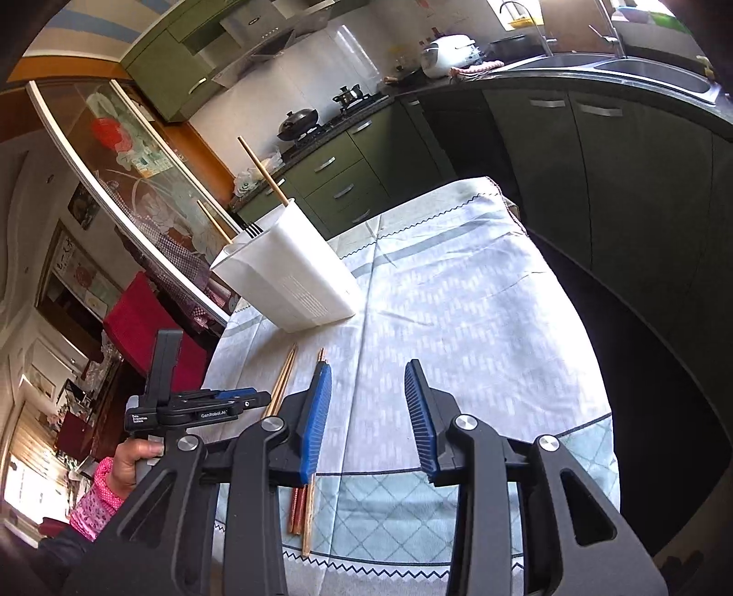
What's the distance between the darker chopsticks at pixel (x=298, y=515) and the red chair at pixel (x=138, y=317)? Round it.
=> ~112 cm
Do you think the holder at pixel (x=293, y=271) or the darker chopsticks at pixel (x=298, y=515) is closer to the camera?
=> the darker chopsticks
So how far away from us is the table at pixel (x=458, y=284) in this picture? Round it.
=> ~30 cm
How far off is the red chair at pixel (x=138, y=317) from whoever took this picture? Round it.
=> ~90 cm
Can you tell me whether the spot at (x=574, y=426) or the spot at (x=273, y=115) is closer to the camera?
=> the spot at (x=574, y=426)
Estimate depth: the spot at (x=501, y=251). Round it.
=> ~29 cm
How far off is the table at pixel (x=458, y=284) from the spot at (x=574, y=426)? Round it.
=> ~19 cm
